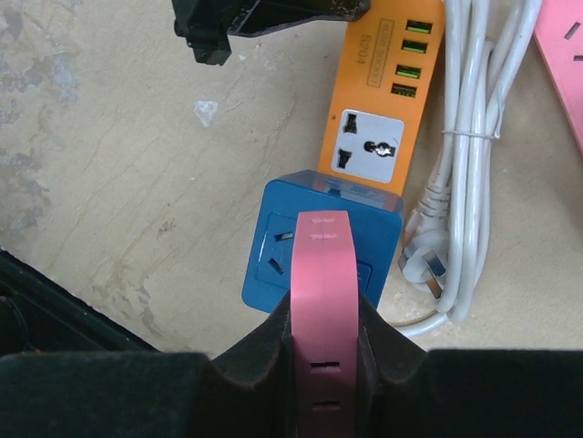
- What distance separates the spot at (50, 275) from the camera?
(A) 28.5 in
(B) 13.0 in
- B
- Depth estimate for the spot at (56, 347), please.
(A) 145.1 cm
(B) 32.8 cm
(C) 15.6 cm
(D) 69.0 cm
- B
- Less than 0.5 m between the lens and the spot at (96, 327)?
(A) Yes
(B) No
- A
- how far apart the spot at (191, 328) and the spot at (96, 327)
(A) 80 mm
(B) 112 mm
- A
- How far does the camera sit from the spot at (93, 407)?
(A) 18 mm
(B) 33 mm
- B
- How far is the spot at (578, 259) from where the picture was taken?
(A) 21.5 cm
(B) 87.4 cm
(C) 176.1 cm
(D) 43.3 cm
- A
